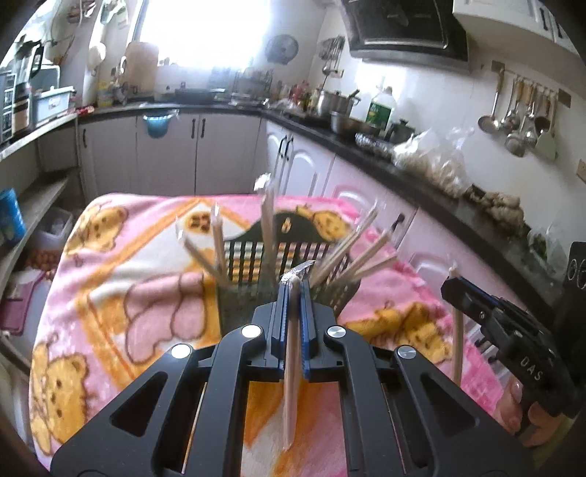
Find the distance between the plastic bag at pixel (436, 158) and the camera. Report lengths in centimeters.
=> 54.7 centimeters.
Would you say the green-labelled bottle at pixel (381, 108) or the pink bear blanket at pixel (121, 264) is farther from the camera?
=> The green-labelled bottle.
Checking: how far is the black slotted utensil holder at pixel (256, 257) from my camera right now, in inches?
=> 11.9 inches.
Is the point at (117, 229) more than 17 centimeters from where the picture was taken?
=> Yes.
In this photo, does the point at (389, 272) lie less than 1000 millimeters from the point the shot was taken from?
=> Yes.
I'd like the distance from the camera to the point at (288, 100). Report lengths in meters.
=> 1.530 meters.
